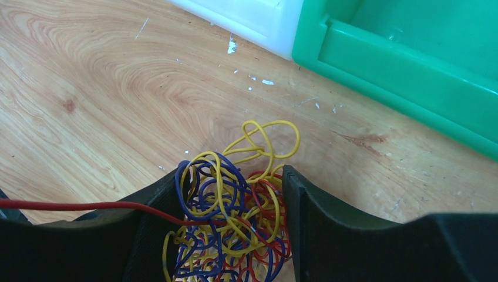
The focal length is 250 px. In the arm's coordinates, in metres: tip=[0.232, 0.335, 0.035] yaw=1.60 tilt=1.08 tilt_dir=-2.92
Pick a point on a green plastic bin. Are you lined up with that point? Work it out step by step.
Green plastic bin: pixel (409, 50)
Going straight down, the gripper lands at: (236, 172)
Error right in the image ≈ 0.089 m
Error up in the image ≈ 0.050 m
Image right, in the arm's axes = (cos(yaw), sin(yaw)) = (cos(1.60), sin(1.60)) = (-0.029, 1.000)
Image up, in the arm's axes = (-sin(yaw), cos(yaw)) = (-1.000, -0.029)
Move = error right × image right + error up × image up = 0.089 × (-0.029, 1.000) + 0.050 × (-1.000, -0.029) = (-0.053, 0.088) m
Goal = tip + move = (0.232, 0.335) + (-0.053, 0.088) = (0.179, 0.423) m
Distance to move = √((-0.053)² + 0.088²) = 0.103 m
Lined up (within 0.02 m)? 0.103 ≥ 0.02, so no
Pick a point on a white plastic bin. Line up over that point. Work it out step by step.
White plastic bin: pixel (262, 20)
Going straight down, the gripper lands at: (236, 172)
Error right in the image ≈ 0.021 m
Error up in the image ≈ 0.083 m
Image right, in the arm's axes = (cos(yaw), sin(yaw)) = (cos(1.60), sin(1.60)) = (-0.029, 1.000)
Image up, in the arm's axes = (-sin(yaw), cos(yaw)) = (-1.000, -0.029)
Move = error right × image right + error up × image up = 0.021 × (-0.029, 1.000) + 0.083 × (-1.000, -0.029) = (-0.084, 0.019) m
Goal = tip + move = (0.232, 0.335) + (-0.084, 0.019) = (0.148, 0.354) m
Distance to move = √((-0.084)² + 0.019²) = 0.086 m
Already lined up (within 0.02 m)? 0.086 ≥ 0.02, so no
